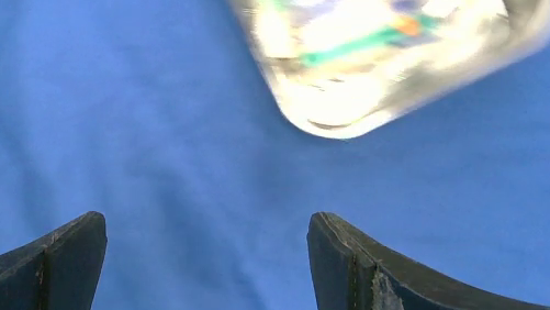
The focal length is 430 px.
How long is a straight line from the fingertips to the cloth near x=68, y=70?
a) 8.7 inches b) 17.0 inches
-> a
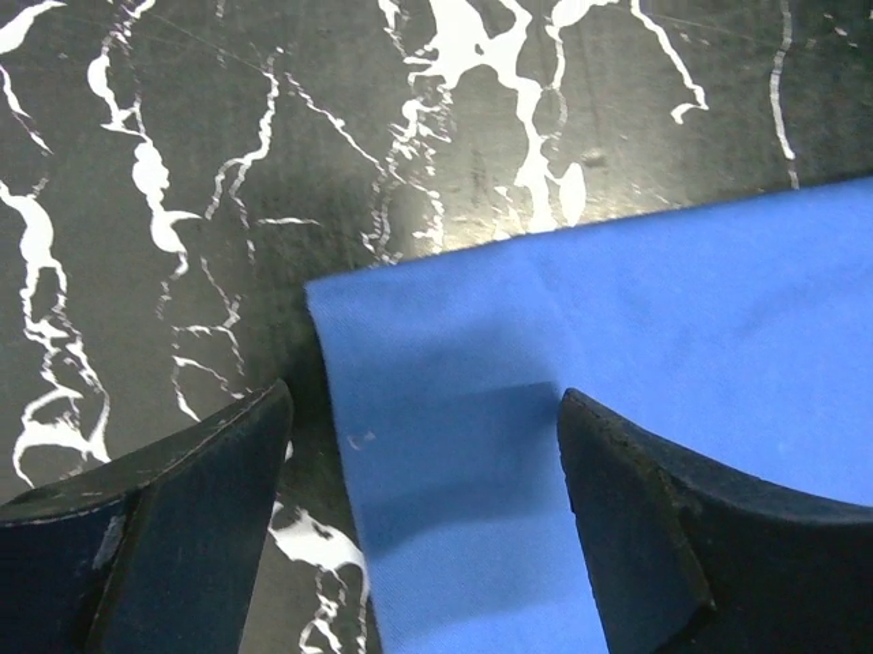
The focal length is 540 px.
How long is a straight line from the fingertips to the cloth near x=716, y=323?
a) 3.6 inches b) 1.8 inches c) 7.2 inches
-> a
